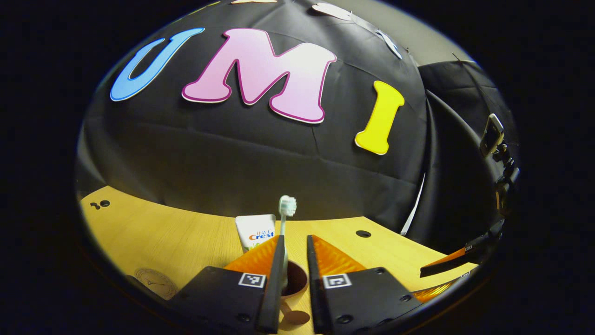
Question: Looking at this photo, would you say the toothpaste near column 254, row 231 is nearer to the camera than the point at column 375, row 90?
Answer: Yes

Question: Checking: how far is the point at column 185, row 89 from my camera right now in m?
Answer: 0.225 m

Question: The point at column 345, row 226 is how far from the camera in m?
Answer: 0.407 m

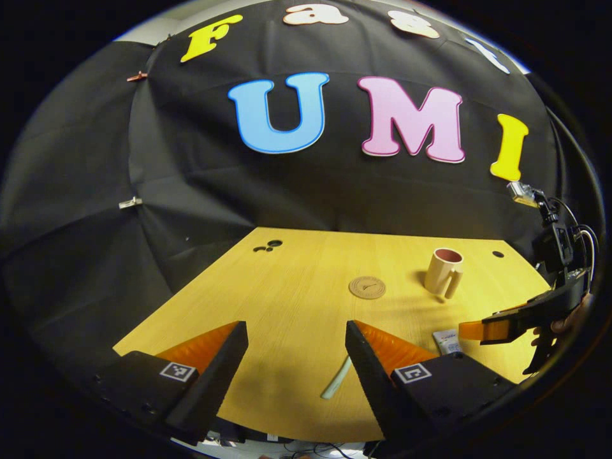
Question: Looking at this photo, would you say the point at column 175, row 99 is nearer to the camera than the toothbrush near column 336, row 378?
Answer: No

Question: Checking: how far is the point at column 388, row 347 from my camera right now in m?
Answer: 0.097 m

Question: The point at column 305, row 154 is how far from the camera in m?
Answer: 0.617 m

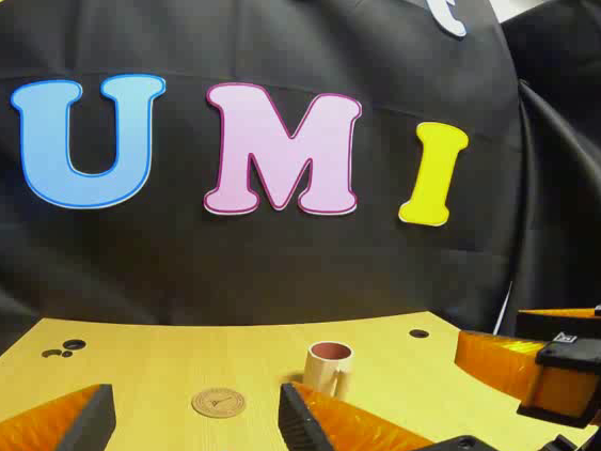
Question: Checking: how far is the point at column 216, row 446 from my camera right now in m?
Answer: 0.359 m

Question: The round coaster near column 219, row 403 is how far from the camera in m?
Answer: 0.464 m

